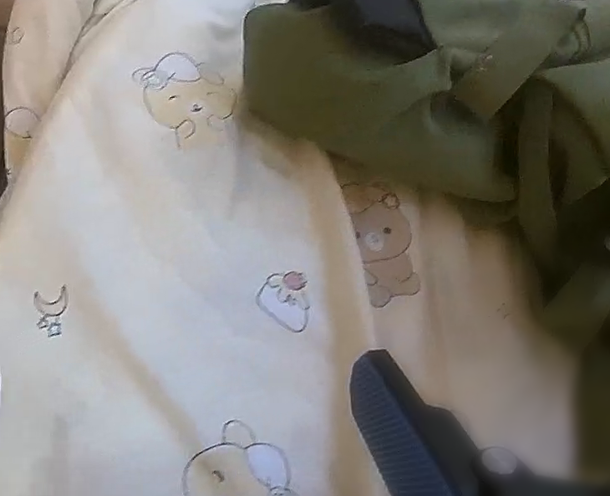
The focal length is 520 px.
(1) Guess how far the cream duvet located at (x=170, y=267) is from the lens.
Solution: 20.9 centimeters
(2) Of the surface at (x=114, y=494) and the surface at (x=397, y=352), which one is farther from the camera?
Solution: the surface at (x=397, y=352)
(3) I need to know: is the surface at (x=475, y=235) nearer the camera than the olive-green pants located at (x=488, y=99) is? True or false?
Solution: false
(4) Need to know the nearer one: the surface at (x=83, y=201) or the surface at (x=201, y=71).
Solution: the surface at (x=83, y=201)
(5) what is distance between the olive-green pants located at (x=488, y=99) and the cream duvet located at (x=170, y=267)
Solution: 16.5 centimeters
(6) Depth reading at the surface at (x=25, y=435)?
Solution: 16.6 centimeters
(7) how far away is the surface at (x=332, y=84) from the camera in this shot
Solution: 22.5 centimeters
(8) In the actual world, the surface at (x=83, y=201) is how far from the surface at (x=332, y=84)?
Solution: 12.3 centimeters
